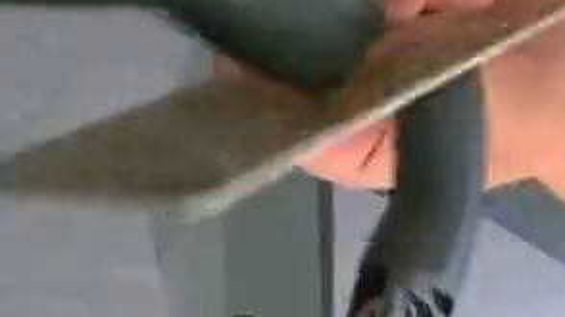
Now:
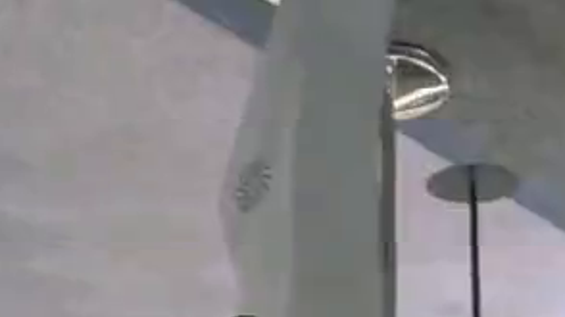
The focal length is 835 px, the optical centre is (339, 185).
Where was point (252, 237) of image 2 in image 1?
[182, 240]
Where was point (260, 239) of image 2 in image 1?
[190, 243]
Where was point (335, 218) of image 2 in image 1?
[272, 219]
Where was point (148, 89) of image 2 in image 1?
[69, 78]
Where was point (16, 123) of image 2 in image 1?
out of view
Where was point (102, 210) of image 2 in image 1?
[21, 207]
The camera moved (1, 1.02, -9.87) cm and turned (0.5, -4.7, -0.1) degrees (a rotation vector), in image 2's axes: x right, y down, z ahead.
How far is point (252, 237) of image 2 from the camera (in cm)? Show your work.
Same point in image 1: (182, 240)
Lens distortion: small
Corrected for the turn = (182, 240) rotated by (-0.5, 4.7, 0.1) degrees = (252, 246)
Parallax in y = 246 - 237 = 9 px, too small to triangulate
Depth by eye ~ 135.0 cm
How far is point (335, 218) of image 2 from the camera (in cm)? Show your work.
Same point in image 1: (272, 219)
Lens distortion: small
Corrected for the turn = (272, 219) rotated by (-0.5, 4.7, 0.1) degrees = (341, 226)
Parallax in y = 226 - 218 = 8 px, too small to triangulate
Depth by eye ~ 135.3 cm
